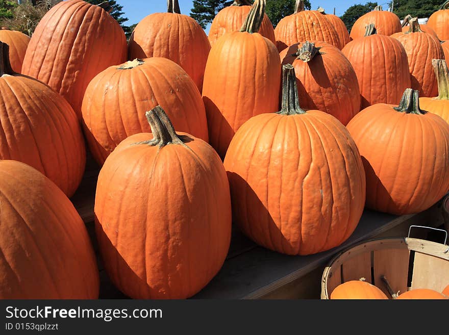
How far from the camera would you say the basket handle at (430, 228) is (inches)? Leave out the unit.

47.8

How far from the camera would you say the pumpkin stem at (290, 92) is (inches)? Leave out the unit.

44.3

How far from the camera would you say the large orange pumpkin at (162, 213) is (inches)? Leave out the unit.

34.5

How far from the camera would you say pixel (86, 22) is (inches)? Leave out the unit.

47.6

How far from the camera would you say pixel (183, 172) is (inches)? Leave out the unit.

34.9

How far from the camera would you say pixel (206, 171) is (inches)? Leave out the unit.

36.2

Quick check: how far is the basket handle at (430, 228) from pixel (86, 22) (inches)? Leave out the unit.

41.2

